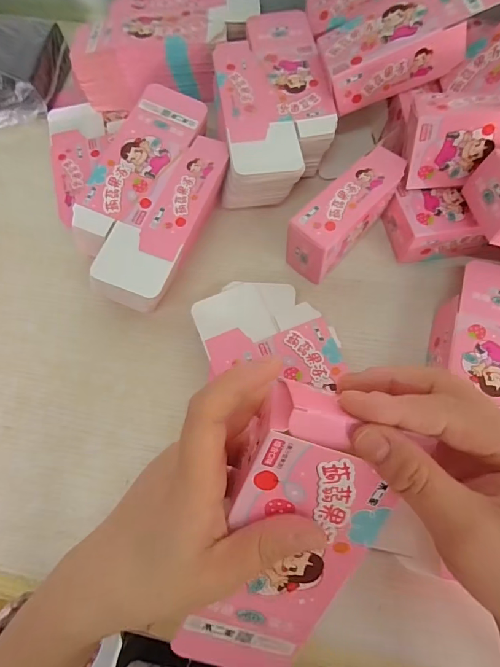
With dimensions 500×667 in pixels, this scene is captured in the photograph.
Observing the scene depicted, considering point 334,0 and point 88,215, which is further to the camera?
point 334,0

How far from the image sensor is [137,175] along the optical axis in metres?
0.40

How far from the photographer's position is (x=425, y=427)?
16.8 centimetres

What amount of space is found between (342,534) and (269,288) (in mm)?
246

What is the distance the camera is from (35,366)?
0.41m

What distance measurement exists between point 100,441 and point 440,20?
1.650ft

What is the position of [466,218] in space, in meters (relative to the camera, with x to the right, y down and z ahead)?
(0.207, -0.109, 0.390)

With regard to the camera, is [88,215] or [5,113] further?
[5,113]

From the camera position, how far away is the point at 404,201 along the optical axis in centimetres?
40.4

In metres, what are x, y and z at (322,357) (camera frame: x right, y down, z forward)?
(0.066, 0.022, 0.372)

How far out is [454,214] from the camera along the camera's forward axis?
39.5cm

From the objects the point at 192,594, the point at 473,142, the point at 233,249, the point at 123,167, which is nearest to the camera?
the point at 192,594

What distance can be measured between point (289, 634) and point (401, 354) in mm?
256

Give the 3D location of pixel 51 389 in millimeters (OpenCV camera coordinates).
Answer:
(-195, 55, 402)

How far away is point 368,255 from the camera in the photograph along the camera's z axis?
438 mm

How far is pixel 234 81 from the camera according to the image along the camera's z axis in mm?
427

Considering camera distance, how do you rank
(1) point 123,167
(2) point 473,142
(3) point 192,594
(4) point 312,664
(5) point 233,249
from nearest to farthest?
(3) point 192,594
(4) point 312,664
(2) point 473,142
(1) point 123,167
(5) point 233,249

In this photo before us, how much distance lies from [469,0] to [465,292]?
0.26 metres

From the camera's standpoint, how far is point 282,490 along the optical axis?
186mm

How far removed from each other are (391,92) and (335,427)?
1.283 feet

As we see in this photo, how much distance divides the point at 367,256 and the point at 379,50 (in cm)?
19.3

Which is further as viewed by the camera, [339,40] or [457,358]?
[339,40]

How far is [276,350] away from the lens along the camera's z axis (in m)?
0.38
